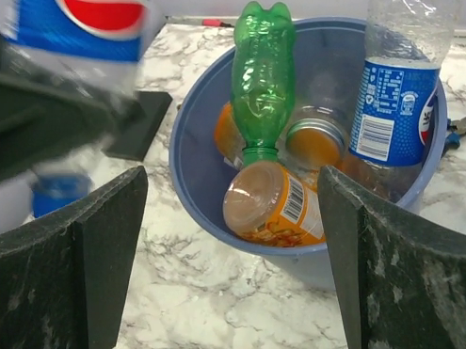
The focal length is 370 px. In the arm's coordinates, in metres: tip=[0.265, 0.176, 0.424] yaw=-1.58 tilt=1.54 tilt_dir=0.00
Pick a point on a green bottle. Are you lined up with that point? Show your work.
Green bottle: at (264, 82)
Where the gripper would land, going straight down: (354, 334)
Error right in the image ≈ -0.013 m
Error up in the image ≈ 0.157 m
Image right, in the arm's axes = (cos(yaw), sin(yaw)) = (cos(-1.58), sin(-1.58)) = (-0.009, -1.000)
Image up, in the arm's axes = (-sin(yaw), cos(yaw)) = (1.000, -0.009)
Move = error right * image right + error up * image up = -0.013 * (-0.009, -1.000) + 0.157 * (1.000, -0.009) = (0.157, 0.012) m
Target = tip + move = (0.265, 0.176) + (0.157, 0.012) = (0.422, 0.188) m
Length of the move = sqrt(0.157^2 + 0.012^2) = 0.157 m
Lined up (within 0.02 m)? 0.157 >= 0.02, so no
